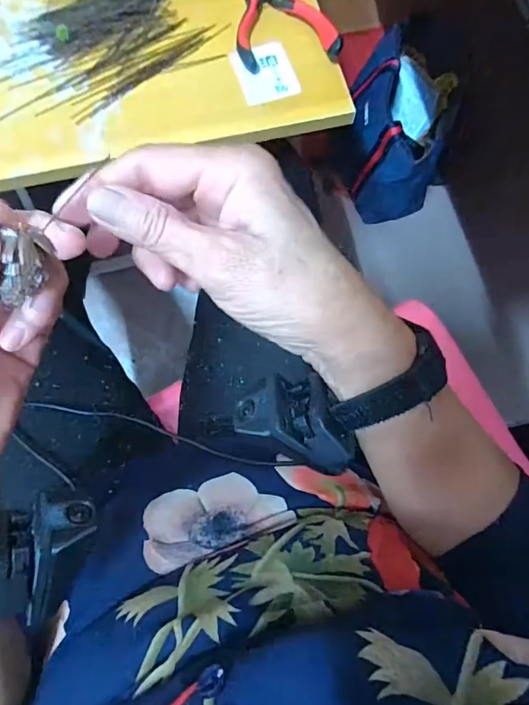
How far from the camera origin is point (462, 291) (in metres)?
0.91

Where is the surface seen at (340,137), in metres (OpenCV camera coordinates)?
(0.147, -0.414, 0.867)

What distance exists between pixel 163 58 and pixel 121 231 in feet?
1.05

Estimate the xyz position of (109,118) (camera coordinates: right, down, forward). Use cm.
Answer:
(-13.4, -20.2, 38.9)

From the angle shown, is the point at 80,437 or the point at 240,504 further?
the point at 80,437

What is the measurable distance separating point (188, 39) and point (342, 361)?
14.98 inches

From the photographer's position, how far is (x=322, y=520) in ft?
0.91

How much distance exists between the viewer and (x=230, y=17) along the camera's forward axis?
422mm

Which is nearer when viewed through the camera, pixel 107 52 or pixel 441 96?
pixel 107 52

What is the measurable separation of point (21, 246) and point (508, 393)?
3.074 feet

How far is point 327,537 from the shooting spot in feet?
0.86

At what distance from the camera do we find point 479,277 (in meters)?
0.91

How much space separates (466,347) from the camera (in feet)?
3.02

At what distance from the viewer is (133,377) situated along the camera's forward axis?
84.5 cm

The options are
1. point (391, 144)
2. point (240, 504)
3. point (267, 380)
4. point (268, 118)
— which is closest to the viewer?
point (267, 380)

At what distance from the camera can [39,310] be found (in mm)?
183

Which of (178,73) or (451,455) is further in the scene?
(178,73)

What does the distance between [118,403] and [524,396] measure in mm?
773

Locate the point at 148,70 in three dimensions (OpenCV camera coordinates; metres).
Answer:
(-0.105, -0.255, 0.407)

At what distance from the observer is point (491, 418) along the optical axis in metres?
0.34

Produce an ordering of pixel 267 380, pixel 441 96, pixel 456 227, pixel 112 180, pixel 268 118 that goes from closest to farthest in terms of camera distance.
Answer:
1. pixel 112 180
2. pixel 267 380
3. pixel 268 118
4. pixel 441 96
5. pixel 456 227

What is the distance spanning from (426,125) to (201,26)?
56.0 centimetres

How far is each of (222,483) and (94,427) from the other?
0.572 feet
